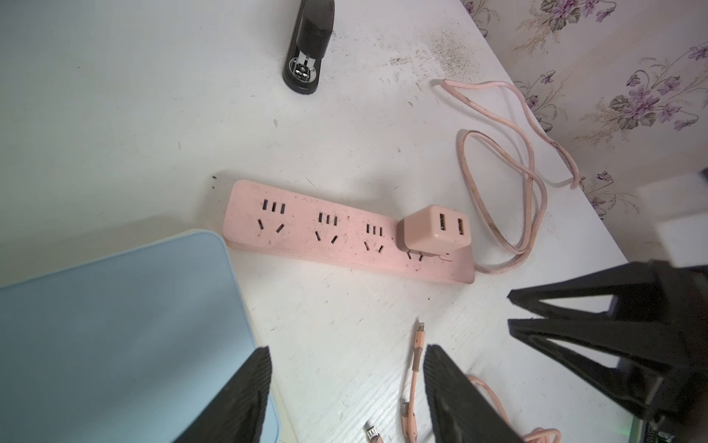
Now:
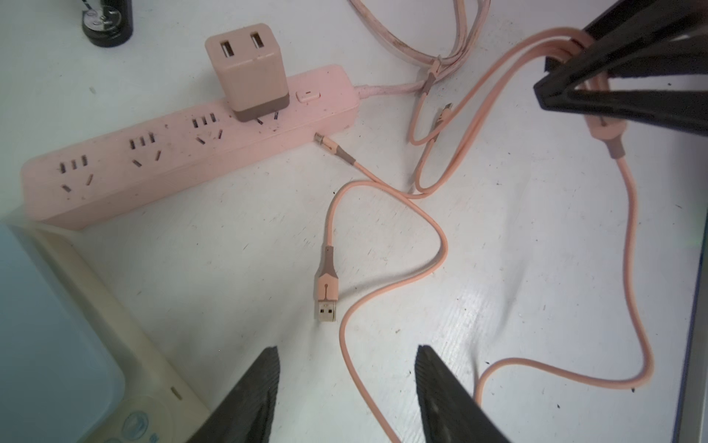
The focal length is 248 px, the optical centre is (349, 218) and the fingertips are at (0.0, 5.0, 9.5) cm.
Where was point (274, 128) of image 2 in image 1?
[417, 268]
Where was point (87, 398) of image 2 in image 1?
out of view
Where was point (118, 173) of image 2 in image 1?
[302, 236]
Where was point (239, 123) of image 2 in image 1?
[396, 248]
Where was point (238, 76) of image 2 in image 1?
[436, 241]
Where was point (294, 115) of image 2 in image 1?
[432, 266]
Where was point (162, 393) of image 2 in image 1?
out of view
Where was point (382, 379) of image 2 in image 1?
out of view
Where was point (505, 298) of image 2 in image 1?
out of view
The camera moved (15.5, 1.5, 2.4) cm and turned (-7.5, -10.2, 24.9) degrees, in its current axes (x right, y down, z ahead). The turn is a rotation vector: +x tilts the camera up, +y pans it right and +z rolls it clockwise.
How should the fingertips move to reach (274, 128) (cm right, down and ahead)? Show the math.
Same point in image 1: (417, 268)
Lens distortion: small
Without the rotation = (417, 268) rotated by (7.5, 10.2, -24.9) degrees = (474, 193)
Disparity in x = 474 - 274 = 200 px
Pixels from centre = 474 - 349 = 125 px
Depth = (focal length * move right - pixels from centre * move ahead) / disparity = (248 * 15.5 - 125 * 2.4) / 200 = (3844 - 300) / 200 = 3544 / 200 = 17.7 cm
Right of the camera ≈ -5.4 cm
Down from the camera ≈ -6.0 cm
From the fingertips = (right, down, depth) - fingertips = (-5.4, -6.0, 17.7) - (0.0, 5.0, 9.5) = (-5.4, -11.0, 8.2) cm
Between the fingers? no
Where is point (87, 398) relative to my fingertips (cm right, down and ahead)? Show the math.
Same point in image 1: out of view, so can't triangulate
Estimated depth ≈ 12.5 cm
Right of the camera ≈ -13.2 cm
Down from the camera ≈ 8.5 cm
From the fingertips = (right, down, depth) - fingertips = (-13.2, 8.5, 12.5) - (0.0, 5.0, 9.5) = (-13.2, 3.5, 3.0) cm
Between the fingers? no
